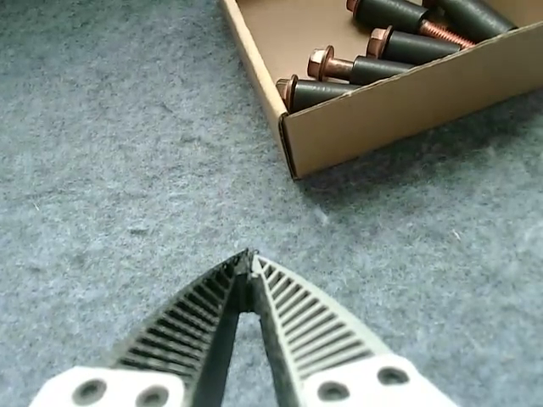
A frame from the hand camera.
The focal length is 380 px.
Query: Work out whether the spot at pixel (x=353, y=108) or the spot at pixel (x=199, y=15) is the more distant one.
Result: spot at pixel (x=199, y=15)
Query: Work out whether the spot at pixel (x=302, y=173) or the spot at pixel (x=67, y=165) is the more distant one.
Result: spot at pixel (x=67, y=165)
Query: I want to know how far the spot at pixel (x=302, y=173) is from the spot at pixel (x=197, y=210). In metres, please. Just the number.
Result: 0.056
Query: How far does the spot at pixel (x=456, y=111) lie from the point of view of this shot (metres)? Just the number.
Result: 0.182
Query: What's the camera depth reading for the spot at pixel (x=484, y=136) (metres)? Just the number.
Result: 0.182
Query: How far is it from the spot at pixel (x=199, y=15) over to the spot at pixel (x=484, y=136) (metres)? Just the number.
Result: 0.189
Query: Say the depth of the spot at pixel (x=197, y=210). In metres, please. Just the number.
Result: 0.193
Query: If you measured straight from the spot at pixel (x=67, y=165) to the spot at pixel (x=353, y=108) with a ruler, what would you get (metres)? Just the number.
Result: 0.165
